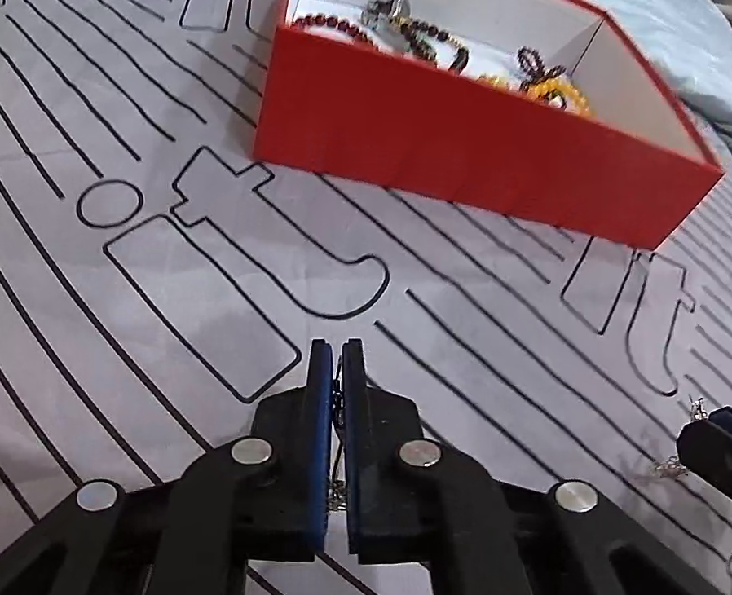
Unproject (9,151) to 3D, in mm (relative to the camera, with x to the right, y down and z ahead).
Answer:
(-148, -56, 163)

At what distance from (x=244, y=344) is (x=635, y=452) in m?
0.16

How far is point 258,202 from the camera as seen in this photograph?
19.2 centimetres

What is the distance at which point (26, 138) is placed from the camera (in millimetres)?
169

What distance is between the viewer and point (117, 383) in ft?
0.46

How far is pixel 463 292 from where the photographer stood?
200 mm

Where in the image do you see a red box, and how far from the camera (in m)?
(467, 159), 0.200 m

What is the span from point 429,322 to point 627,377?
0.10 m

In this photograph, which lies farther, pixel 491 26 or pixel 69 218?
pixel 491 26

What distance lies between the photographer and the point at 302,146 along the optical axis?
0.642 feet

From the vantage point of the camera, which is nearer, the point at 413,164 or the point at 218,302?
the point at 218,302

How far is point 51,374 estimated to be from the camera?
0.435ft

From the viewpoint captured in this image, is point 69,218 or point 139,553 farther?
point 69,218

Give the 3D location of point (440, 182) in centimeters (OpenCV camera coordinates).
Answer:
(3.3, -4.9, 21.3)

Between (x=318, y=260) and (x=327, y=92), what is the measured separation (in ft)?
0.21

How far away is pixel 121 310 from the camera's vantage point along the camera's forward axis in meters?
0.15

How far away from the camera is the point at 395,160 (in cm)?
20.2

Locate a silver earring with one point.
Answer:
[337, 412]

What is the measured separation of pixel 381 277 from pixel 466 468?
4.67 inches
